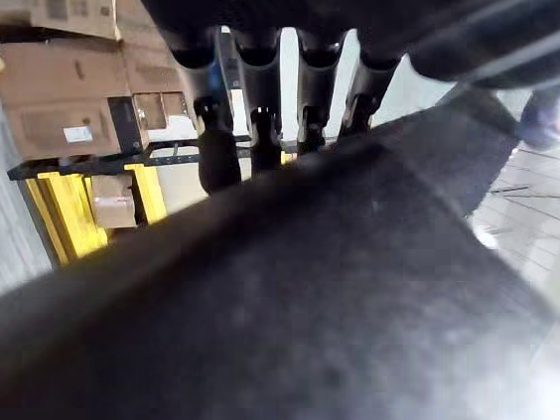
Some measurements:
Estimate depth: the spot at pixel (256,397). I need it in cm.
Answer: Approx. 4 cm
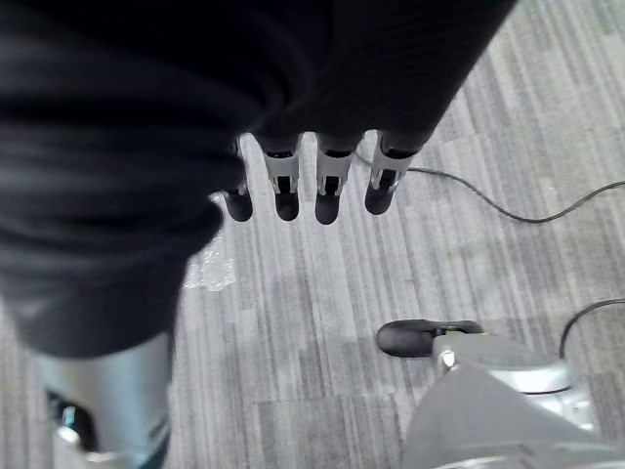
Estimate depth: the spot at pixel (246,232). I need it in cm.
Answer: Approx. 68 cm
